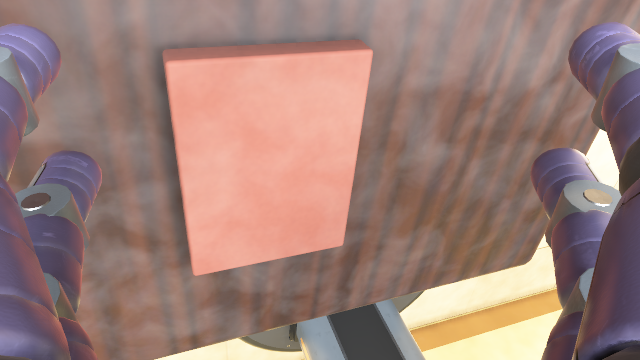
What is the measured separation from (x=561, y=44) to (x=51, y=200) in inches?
15.22

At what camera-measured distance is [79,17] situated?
242mm

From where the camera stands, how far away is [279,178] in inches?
12.88

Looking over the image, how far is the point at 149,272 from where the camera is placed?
36.8cm

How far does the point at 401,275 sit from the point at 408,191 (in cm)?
12.4

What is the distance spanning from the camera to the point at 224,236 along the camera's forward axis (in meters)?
0.343

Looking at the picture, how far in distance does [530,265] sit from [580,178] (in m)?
1.940

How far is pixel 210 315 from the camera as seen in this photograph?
427 millimetres

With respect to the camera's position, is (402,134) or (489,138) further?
(489,138)

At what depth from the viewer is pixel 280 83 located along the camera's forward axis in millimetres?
282

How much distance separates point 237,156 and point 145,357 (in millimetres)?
252

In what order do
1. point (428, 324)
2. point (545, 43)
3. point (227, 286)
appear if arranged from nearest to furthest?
point (545, 43) → point (227, 286) → point (428, 324)

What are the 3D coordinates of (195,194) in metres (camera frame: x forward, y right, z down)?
(0.310, -0.086, 0.010)

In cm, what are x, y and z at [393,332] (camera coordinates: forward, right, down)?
(100.1, 16.3, 33.9)

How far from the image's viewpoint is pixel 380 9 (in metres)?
0.299

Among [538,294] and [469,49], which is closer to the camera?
[469,49]

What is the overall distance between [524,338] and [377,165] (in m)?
1.795

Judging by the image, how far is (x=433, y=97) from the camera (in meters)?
0.360

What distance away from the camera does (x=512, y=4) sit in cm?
33.3

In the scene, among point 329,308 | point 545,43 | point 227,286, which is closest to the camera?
point 545,43

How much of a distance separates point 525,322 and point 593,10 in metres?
1.842

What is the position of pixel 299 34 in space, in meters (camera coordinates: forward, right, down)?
(0.290, -0.013, -0.094)

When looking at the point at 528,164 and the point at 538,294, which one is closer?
the point at 528,164
